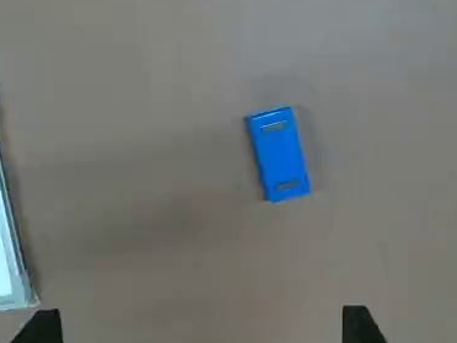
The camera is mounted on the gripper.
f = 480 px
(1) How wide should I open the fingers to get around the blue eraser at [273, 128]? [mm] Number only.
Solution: 54
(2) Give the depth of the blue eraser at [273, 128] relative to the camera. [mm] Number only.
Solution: 562
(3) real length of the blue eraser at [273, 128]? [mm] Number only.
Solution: 108
